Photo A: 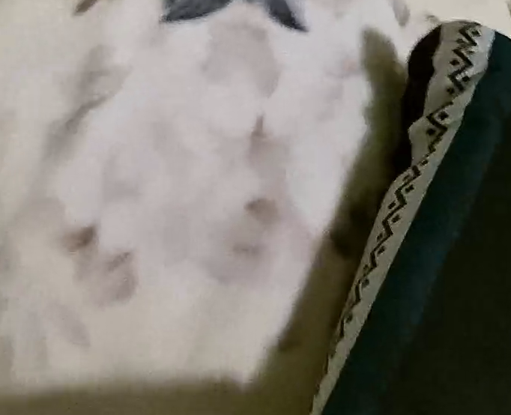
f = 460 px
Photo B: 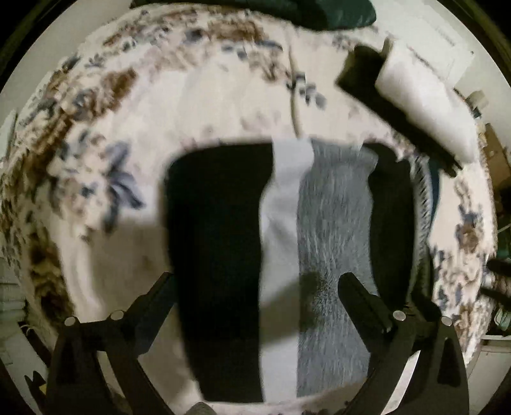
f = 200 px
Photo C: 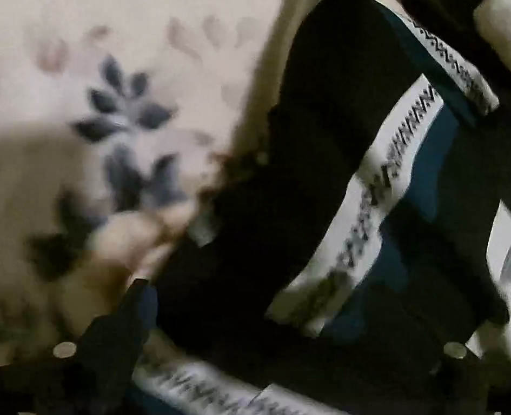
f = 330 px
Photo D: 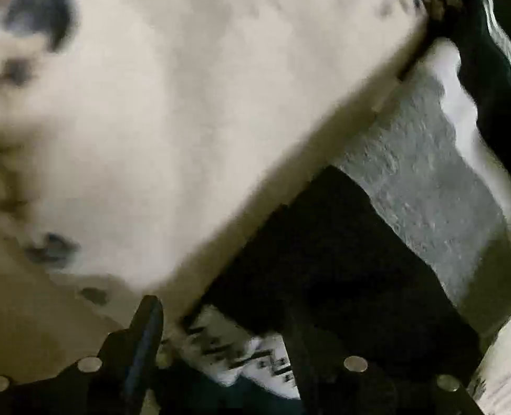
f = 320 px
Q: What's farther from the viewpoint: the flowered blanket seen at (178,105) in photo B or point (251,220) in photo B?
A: The flowered blanket seen at (178,105) in photo B
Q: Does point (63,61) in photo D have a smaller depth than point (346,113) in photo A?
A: Yes
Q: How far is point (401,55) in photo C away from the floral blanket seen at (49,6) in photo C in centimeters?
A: 21.3 cm
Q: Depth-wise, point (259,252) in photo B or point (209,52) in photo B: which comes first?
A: Point (259,252) in photo B
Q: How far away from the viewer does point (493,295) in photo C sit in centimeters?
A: 17.4 cm
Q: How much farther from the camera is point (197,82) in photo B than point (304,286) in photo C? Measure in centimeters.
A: 7.2 cm
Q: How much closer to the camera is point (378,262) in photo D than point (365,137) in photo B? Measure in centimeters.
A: 9.9 cm
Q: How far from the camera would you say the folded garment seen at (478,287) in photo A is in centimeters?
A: 13.4 cm
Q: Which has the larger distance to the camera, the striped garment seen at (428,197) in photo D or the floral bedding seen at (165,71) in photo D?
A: The striped garment
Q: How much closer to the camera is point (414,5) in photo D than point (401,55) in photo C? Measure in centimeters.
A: 2.8 cm
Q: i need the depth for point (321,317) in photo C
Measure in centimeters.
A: 14.5 cm
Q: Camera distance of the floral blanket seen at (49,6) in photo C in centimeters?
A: 13.6 cm
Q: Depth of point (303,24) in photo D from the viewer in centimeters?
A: 11.9 cm
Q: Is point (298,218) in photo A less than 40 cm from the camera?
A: Yes
